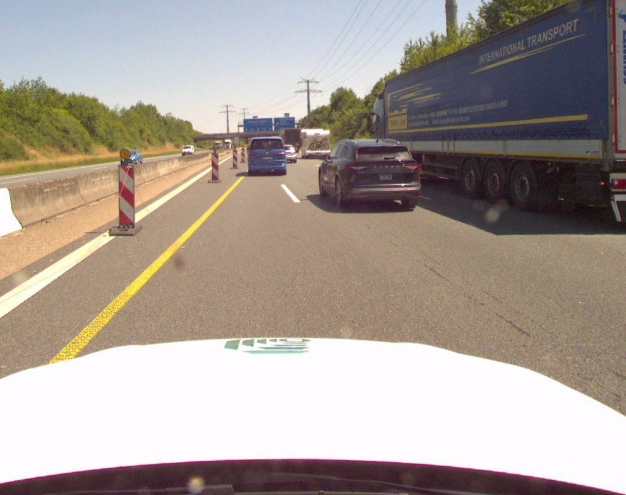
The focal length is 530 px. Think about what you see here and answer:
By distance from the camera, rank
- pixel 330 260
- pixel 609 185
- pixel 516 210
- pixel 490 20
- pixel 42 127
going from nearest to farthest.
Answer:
pixel 330 260 < pixel 609 185 < pixel 516 210 < pixel 490 20 < pixel 42 127

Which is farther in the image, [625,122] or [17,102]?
[17,102]

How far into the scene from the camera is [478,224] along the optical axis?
10.1 meters

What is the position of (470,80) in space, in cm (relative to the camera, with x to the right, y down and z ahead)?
(410, -434, 1380)

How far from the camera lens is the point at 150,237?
28.7 ft

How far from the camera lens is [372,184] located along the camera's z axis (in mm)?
11368

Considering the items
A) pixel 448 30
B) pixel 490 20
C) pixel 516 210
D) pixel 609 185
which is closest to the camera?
pixel 609 185

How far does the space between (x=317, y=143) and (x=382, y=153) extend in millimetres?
38837

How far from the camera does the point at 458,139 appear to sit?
14.8 meters

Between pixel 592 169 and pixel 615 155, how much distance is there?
149 centimetres

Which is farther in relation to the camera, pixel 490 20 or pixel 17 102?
pixel 17 102

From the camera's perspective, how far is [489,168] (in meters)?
13.4

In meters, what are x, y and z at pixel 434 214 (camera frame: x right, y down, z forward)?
(2.47, -0.73, 11.37)

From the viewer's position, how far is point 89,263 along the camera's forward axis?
22.4 ft

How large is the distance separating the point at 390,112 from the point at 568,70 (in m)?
11.7

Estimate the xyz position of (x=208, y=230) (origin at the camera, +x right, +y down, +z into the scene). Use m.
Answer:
(-1.90, -0.32, 9.48)

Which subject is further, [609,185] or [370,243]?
[609,185]

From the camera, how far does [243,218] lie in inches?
432

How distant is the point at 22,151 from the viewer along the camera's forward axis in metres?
53.3

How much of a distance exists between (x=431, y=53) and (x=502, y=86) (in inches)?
1907

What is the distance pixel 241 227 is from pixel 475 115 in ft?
23.9

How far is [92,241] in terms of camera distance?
8531mm

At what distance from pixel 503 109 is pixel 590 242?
482cm
